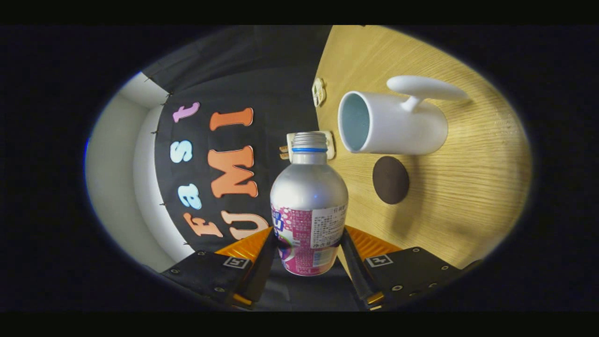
### Does the bottle fit in 8.9 cm of space side to side?
1: Yes
2: No
1

### Could you estimate how far the dark round coaster is from the camera?
1: 10.5 cm
2: 4.8 cm
3: 2.2 cm
4: 23.0 cm
4

### From the bottle at column 309, row 191, how far is the white cup at column 390, row 124?
1: 18.3 cm
2: 34.7 cm
3: 9.6 cm
4: 5.0 cm
3

